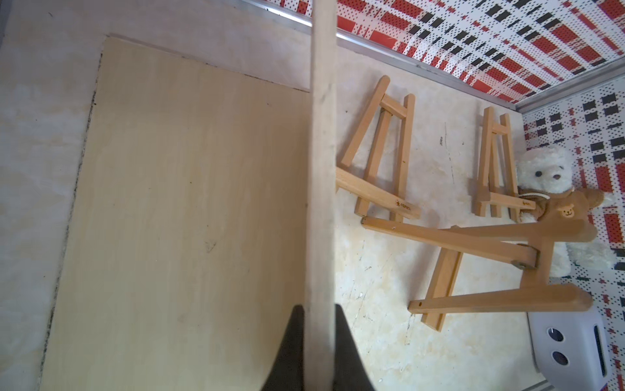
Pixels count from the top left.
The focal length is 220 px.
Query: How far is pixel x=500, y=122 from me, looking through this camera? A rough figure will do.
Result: Approx. 639 mm
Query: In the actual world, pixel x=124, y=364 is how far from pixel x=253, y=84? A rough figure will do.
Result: Approx. 391 mm
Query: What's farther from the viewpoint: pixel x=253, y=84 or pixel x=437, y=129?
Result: Pixel x=437, y=129
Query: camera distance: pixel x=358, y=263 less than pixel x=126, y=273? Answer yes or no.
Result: No
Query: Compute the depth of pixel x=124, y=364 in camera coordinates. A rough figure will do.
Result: Approx. 258 mm
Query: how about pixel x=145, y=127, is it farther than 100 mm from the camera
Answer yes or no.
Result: Yes
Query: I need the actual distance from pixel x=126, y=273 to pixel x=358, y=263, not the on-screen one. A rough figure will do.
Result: Approx. 338 mm
